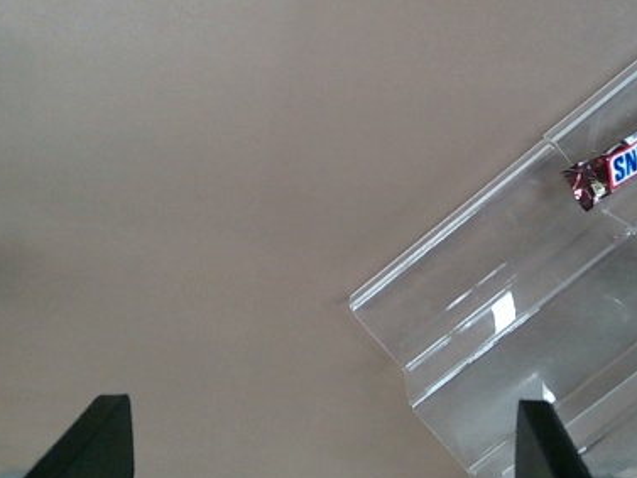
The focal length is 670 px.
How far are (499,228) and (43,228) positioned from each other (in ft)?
1.358

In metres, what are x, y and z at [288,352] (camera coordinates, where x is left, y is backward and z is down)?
(0.027, -0.645, 0.105)

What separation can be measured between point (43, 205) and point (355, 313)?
300 mm

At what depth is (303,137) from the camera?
0.598 metres

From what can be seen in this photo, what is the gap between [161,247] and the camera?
63.4 cm

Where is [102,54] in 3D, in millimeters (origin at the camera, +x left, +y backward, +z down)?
(190, -600, -163)

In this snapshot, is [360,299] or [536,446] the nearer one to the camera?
[536,446]

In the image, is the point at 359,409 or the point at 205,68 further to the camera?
the point at 359,409

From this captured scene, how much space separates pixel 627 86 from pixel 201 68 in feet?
1.229

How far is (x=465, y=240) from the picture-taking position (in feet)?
1.961

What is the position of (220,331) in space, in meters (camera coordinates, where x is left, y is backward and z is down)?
(0.090, -0.648, 0.085)

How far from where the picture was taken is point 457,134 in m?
0.584

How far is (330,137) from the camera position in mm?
596

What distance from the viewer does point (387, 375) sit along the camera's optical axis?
63.9 cm

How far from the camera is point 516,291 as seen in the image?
1.953 ft

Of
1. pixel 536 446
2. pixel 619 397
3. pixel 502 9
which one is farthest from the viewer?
pixel 619 397

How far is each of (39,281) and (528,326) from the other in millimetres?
451

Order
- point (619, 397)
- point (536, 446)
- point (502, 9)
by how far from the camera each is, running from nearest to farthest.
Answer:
1. point (536, 446)
2. point (502, 9)
3. point (619, 397)

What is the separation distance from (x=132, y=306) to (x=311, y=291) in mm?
167

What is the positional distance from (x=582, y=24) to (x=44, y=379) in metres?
0.590

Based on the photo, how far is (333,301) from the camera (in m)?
0.629

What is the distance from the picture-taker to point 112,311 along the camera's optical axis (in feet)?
2.141

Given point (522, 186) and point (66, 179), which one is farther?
point (66, 179)
